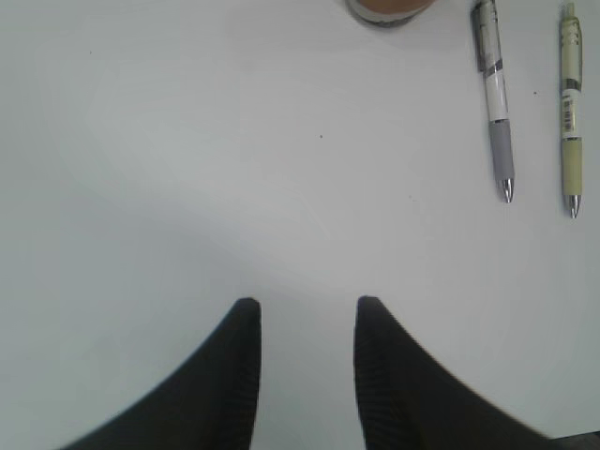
For pixel (x=502, y=270) versus pixel (x=460, y=437), the deeper object is pixel (x=502, y=270).
Out of pixel (x=487, y=111) and pixel (x=112, y=379), closest to the camera is pixel (x=112, y=379).
Pixel (x=168, y=242) lies at a distance from pixel (x=502, y=270) of about 222 mm.
The vector from pixel (x=460, y=437) to pixel (x=91, y=24) has a length of 289 mm.
Pixel (x=168, y=242) appears at a camera distance of 278 mm.
Going straight from pixel (x=487, y=111) to pixel (x=112, y=379) covers 293 mm.
